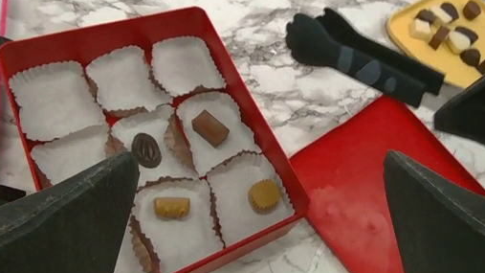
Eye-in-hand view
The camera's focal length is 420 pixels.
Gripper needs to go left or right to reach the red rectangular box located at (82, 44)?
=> left
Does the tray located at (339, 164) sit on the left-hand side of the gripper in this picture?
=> no
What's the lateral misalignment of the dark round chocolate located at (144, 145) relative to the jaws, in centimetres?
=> 12.0 cm to the left
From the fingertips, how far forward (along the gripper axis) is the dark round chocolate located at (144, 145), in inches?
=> 5.8 in
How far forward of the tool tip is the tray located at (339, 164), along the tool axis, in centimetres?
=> 16.5 cm
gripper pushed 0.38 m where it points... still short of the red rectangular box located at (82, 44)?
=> no
